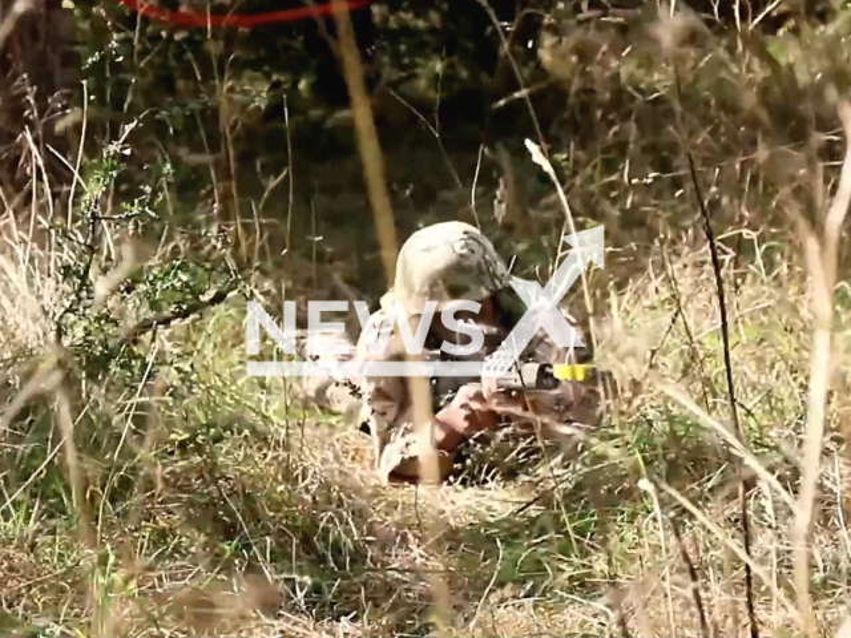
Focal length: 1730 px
From the lens, the camouflage helmet is about 4.31 meters away.
The depth at the rifle is 4.17 meters.
In the comparison between the spot at pixel (265, 515) and the spot at pixel (271, 313), the closer to the camera is the spot at pixel (265, 515).
The depth at the spot at pixel (571, 350) is 4.11 meters.
Relative to the camera, the spot at pixel (75, 290) sits at a depth of 3.90 meters.
The rifle seen at (511, 379) and the camouflage helmet seen at (447, 267) sit about 0.34 meters from each other.
